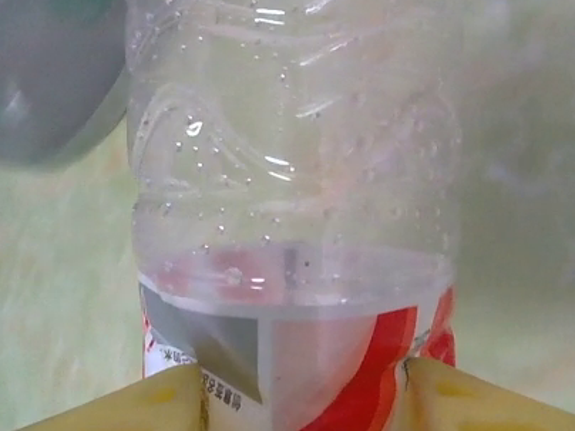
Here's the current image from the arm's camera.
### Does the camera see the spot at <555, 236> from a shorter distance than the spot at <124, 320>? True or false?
true

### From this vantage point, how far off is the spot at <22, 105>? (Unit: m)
0.294

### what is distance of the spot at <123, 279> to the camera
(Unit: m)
0.292

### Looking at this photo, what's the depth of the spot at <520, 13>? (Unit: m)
0.190

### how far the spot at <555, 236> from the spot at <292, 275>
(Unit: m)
0.120

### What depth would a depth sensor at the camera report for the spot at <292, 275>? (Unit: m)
0.086

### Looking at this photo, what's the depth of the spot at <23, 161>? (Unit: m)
0.341

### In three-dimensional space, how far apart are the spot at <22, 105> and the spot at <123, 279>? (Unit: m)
0.108

